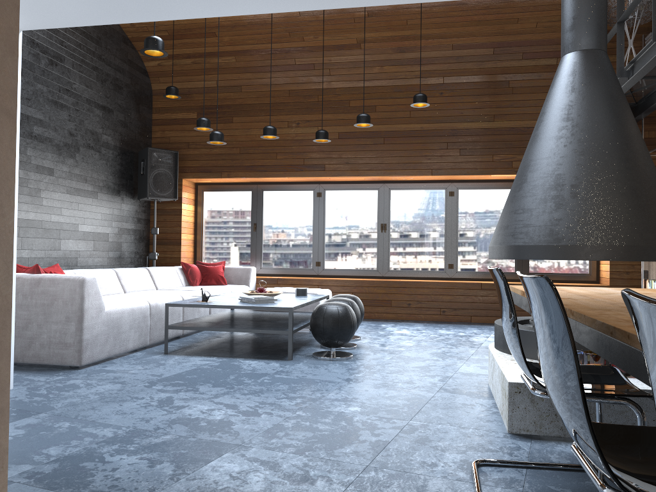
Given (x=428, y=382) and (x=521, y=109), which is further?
(x=521, y=109)

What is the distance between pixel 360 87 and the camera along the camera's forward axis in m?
7.86

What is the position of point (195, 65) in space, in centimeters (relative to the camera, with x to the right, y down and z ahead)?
(-189, -257, 811)

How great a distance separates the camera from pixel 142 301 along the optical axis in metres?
5.03

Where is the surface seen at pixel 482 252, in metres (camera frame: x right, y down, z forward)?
(2.16, 0.11, 7.97)

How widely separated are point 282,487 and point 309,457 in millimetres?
329

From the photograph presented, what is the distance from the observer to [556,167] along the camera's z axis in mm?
3467

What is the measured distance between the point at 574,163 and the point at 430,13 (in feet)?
13.9

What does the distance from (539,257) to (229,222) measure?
6018 millimetres

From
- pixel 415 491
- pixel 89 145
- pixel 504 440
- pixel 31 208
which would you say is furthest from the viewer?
pixel 89 145

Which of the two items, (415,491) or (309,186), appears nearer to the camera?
(415,491)

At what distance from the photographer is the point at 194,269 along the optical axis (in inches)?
294

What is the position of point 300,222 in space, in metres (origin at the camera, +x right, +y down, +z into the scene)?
(-0.42, -0.33, 8.48)

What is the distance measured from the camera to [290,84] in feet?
26.4

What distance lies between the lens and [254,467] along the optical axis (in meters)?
2.28

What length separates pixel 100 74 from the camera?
7.15m

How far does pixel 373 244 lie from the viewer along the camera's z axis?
826 cm

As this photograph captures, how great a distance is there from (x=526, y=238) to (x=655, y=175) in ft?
2.84

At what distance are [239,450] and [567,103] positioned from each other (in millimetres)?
2830

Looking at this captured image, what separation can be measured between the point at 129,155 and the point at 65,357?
430 cm

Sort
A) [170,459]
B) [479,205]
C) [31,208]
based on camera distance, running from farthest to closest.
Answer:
1. [479,205]
2. [31,208]
3. [170,459]

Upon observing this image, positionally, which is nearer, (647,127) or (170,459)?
(170,459)

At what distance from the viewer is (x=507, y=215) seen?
3688 mm
